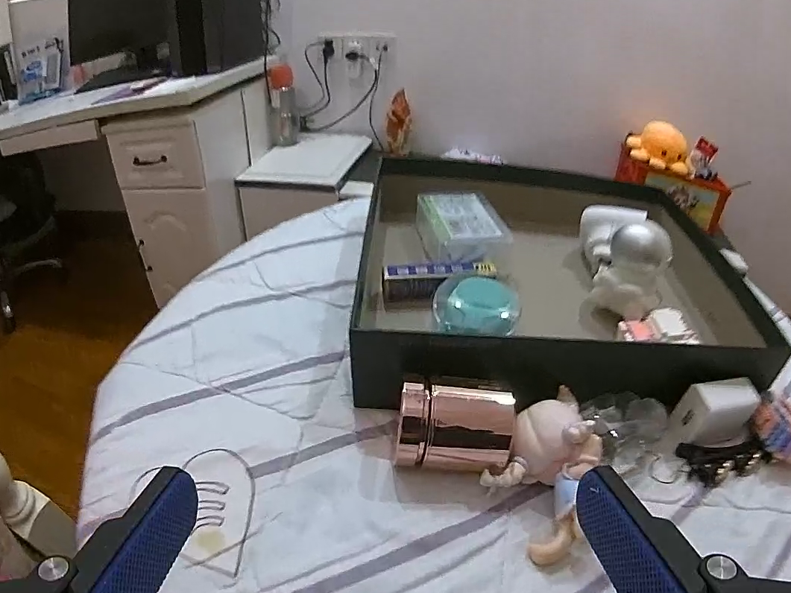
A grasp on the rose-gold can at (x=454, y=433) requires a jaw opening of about 35mm.
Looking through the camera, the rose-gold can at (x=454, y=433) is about 195mm away.
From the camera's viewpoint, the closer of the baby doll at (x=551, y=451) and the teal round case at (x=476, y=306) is the baby doll.
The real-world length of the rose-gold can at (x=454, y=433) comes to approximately 51mm.
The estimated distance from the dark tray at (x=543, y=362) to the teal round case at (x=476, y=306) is 62mm.
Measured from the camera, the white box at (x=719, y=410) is 197mm away.
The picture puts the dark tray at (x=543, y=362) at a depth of 217mm.
